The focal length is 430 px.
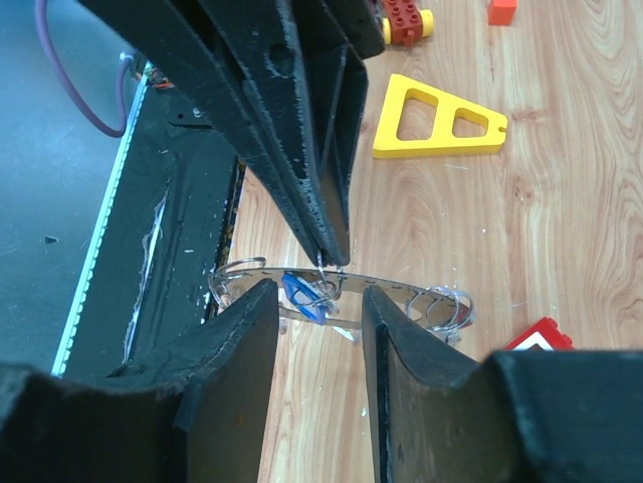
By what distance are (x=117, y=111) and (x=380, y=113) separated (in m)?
0.290

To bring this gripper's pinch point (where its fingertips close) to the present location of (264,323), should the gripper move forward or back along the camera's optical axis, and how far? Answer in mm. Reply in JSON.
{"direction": "back", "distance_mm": 27}

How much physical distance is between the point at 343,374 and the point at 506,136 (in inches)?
11.20

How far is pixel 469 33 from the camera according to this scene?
1.579 feet

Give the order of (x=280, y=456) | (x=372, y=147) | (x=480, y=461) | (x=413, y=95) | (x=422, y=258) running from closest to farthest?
(x=480, y=461)
(x=280, y=456)
(x=422, y=258)
(x=372, y=147)
(x=413, y=95)

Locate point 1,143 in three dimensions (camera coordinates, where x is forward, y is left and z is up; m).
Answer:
(0.483, 0.353, 0.108)

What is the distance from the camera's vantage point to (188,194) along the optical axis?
437 mm

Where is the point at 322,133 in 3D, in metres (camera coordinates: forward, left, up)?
(0.152, 0.000, 0.038)

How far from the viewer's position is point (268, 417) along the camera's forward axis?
356 millimetres

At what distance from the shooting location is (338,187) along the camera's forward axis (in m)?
0.168

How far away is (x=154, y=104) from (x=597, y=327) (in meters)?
0.492

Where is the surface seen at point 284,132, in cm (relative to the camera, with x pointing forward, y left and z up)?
(13.2, 1.1, 3.3)

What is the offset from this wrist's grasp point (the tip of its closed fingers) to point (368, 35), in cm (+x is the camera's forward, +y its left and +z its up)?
(0.8, -1.8, 9.3)

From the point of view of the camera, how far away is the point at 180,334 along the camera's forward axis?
0.389 metres

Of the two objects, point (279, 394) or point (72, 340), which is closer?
point (279, 394)

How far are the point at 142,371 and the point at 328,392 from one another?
0.993 feet

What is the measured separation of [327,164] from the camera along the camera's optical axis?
0.519ft

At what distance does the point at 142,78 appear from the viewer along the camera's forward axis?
498 millimetres

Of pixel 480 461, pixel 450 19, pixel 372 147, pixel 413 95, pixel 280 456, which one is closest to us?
pixel 480 461

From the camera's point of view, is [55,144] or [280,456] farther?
[55,144]

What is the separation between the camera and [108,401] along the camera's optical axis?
44mm

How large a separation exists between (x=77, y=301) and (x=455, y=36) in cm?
48.2

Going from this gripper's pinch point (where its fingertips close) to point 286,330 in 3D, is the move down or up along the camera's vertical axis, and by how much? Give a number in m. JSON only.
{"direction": "down", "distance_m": 0.061}

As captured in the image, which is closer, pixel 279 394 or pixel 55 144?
pixel 279 394

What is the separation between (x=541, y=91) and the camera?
0.444 metres

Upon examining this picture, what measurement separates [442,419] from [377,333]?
4.9cm

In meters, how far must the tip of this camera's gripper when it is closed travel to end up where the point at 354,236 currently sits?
0.259
